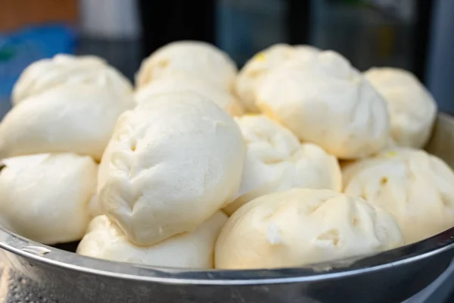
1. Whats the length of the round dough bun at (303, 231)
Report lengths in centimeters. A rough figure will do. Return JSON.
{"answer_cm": 10}
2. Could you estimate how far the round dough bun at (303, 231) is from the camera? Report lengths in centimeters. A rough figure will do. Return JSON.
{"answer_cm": 45}
